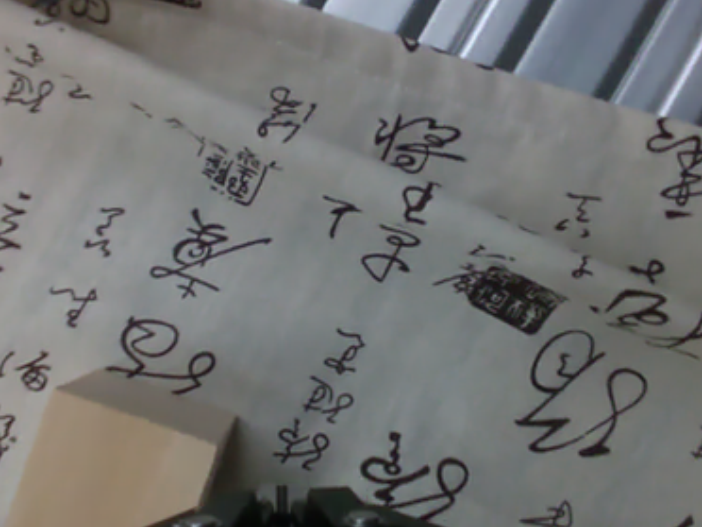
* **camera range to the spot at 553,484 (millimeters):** 336
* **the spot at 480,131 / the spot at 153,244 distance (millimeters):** 137
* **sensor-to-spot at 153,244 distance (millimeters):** 336
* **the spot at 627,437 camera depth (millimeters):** 338
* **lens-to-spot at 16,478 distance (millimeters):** 333
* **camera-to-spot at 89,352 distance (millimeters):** 334
